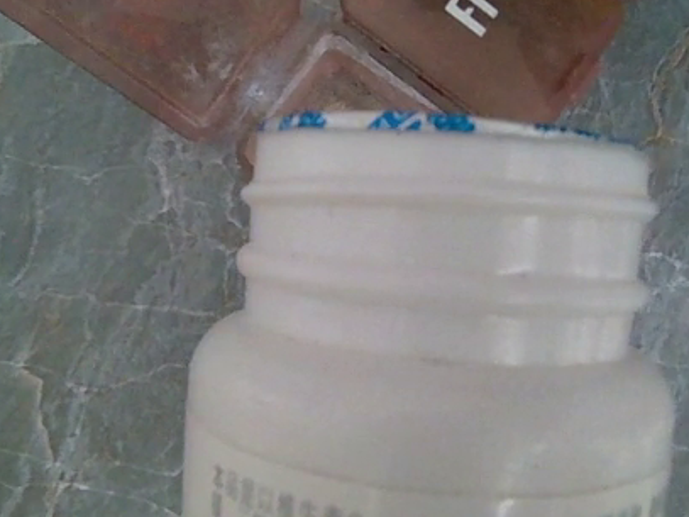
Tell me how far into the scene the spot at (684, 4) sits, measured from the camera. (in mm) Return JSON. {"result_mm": 125}
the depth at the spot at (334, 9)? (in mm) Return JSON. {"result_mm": 124}
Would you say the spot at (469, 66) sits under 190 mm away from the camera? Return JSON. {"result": true}
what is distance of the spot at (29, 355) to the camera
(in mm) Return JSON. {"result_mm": 125}
